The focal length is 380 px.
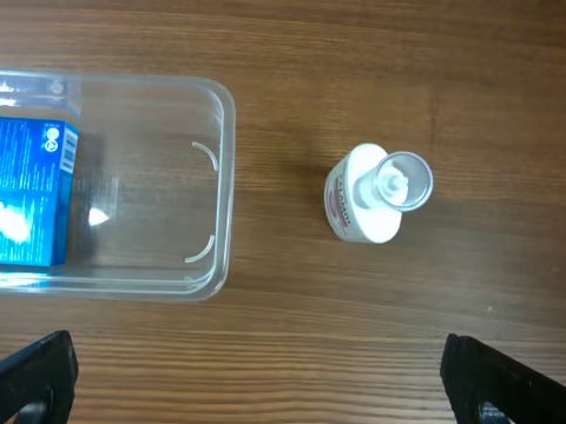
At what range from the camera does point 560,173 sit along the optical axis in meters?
0.34

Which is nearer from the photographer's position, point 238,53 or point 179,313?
point 179,313

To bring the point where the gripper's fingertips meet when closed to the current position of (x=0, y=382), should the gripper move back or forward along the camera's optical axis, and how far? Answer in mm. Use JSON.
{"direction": "back", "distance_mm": 29}

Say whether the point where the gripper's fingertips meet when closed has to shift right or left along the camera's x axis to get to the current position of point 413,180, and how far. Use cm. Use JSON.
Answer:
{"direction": "right", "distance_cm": 6.7}

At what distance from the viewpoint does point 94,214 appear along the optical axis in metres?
0.31

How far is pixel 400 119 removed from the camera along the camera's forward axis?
0.34 meters

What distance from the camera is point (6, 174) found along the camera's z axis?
0.27 metres

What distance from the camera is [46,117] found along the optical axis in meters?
0.31

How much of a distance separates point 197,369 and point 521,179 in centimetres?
32.1

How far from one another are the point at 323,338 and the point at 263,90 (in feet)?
0.71

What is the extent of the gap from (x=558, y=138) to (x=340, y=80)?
0.657 feet

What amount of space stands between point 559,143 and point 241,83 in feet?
0.94

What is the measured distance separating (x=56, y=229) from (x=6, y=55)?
168mm

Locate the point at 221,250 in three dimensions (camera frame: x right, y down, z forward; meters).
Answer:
(-0.036, 0.022, 0.223)

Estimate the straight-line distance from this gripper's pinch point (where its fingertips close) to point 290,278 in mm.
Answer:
227

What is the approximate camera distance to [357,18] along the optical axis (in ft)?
1.12

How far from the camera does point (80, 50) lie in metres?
0.32

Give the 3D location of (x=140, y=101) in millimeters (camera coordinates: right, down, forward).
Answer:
(-122, -94, 322)

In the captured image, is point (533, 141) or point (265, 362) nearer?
point (265, 362)

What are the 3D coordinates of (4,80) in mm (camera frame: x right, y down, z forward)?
(-175, -82, 231)

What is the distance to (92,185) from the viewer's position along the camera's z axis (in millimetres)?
313

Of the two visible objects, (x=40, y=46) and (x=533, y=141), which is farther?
(x=533, y=141)

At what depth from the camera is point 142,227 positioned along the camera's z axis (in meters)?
0.31

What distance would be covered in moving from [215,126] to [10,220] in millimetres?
172

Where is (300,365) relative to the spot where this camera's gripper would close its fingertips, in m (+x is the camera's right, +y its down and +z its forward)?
(0.018, 0.092, 0.221)
